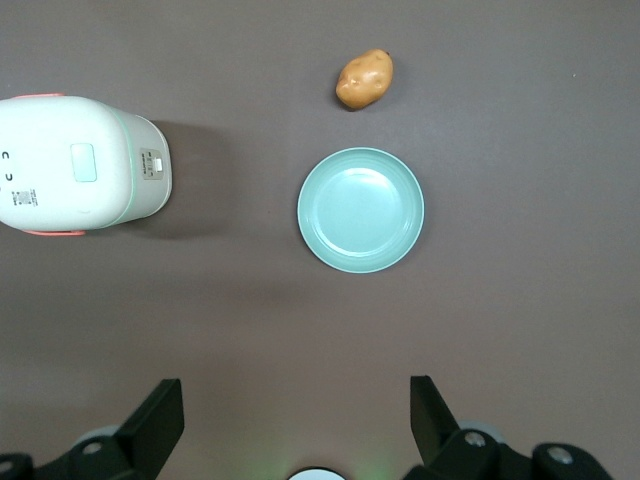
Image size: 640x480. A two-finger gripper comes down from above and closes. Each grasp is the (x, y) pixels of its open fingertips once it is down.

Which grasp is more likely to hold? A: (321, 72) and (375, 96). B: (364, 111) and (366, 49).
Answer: B

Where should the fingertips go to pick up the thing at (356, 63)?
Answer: [[351, 55], [378, 107]]

